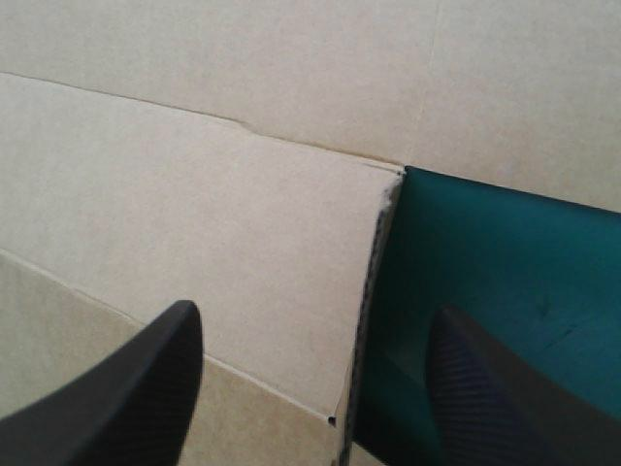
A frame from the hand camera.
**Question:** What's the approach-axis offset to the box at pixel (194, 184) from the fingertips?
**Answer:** Roughly 0.129 m.

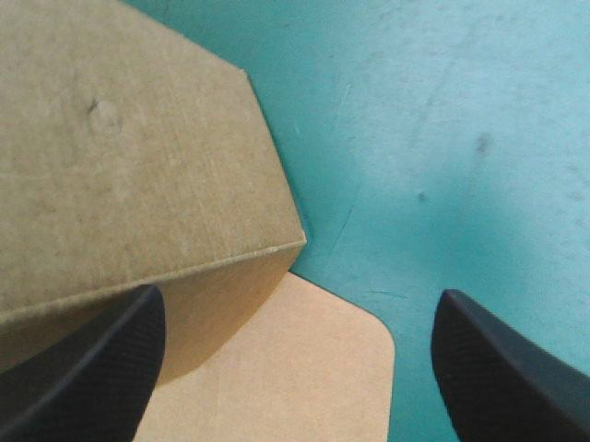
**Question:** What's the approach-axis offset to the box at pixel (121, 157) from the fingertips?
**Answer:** Roughly 0.028 m.

